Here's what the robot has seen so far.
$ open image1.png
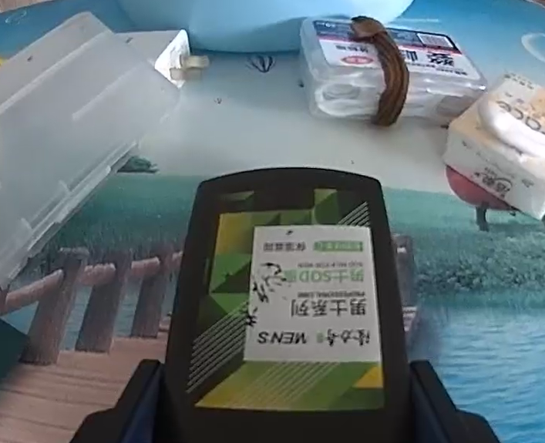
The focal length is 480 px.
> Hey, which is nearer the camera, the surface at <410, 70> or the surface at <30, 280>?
The surface at <30, 280>.
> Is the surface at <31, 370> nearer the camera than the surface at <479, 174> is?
Yes.
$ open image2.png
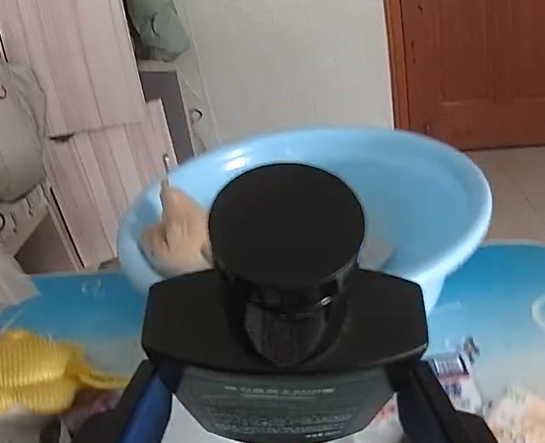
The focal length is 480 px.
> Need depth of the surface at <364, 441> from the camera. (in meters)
Approx. 0.228 meters.
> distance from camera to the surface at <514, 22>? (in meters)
Approx. 1.474 meters.
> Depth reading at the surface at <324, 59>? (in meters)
Approx. 1.623 meters.
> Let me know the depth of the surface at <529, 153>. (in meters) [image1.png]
Approx. 0.154 meters.
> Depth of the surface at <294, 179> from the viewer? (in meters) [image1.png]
Approx. 0.144 meters.
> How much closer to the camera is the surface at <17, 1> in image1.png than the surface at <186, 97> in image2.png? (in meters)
0.772 meters.
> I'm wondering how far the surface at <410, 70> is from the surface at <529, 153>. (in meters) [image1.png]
Approx. 0.058 meters.
